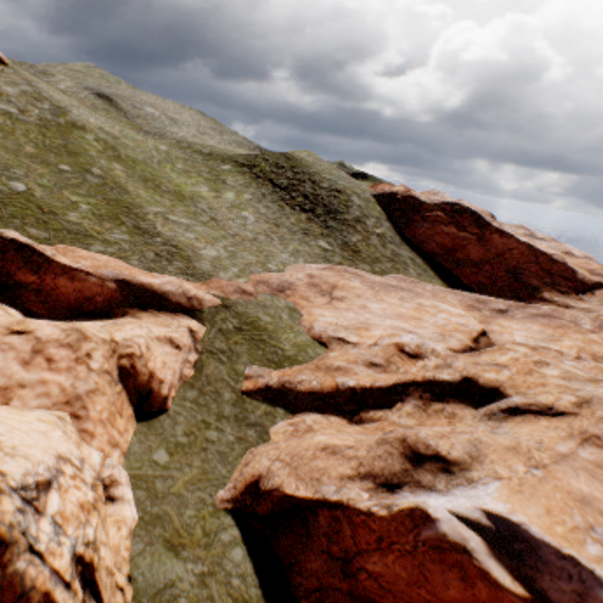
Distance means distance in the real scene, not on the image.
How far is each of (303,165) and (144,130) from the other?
2173 cm

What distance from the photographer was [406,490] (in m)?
21.3

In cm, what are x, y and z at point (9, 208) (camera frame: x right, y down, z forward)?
(-1857, -587, 3312)

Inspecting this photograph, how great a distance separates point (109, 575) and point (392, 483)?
1011 centimetres

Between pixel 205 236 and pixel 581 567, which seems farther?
pixel 205 236

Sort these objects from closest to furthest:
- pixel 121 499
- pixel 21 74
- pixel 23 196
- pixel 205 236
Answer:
pixel 121 499, pixel 23 196, pixel 205 236, pixel 21 74

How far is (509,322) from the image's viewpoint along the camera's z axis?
4702 cm

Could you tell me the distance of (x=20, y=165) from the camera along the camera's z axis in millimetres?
38054

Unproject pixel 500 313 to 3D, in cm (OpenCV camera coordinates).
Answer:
(1589, 67, 4838)

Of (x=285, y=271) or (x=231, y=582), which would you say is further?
(x=285, y=271)

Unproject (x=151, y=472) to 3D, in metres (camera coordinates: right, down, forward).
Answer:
(-6.03, 6.66, 22.46)

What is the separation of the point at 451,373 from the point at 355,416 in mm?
5839

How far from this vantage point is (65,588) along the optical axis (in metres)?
13.6

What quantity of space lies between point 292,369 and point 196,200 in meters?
23.1

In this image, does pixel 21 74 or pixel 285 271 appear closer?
pixel 285 271

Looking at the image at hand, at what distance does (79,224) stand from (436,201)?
41818mm

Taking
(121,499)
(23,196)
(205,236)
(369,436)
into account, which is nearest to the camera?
(121,499)

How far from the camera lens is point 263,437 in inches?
1046

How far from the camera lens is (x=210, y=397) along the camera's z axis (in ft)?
90.0

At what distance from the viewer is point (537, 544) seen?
63.5 ft

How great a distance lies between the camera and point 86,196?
1531 inches

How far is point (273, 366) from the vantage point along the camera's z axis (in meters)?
30.6

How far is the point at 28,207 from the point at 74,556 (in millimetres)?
26234
